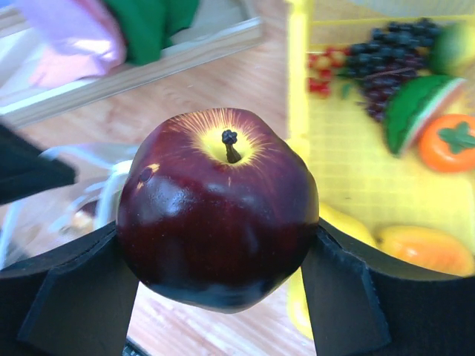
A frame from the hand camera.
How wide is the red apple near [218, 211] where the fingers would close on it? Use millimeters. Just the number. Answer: 70
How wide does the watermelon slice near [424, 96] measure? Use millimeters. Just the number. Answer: 65
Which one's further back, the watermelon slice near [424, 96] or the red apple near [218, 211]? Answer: watermelon slice
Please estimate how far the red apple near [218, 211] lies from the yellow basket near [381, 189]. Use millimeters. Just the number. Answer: 428
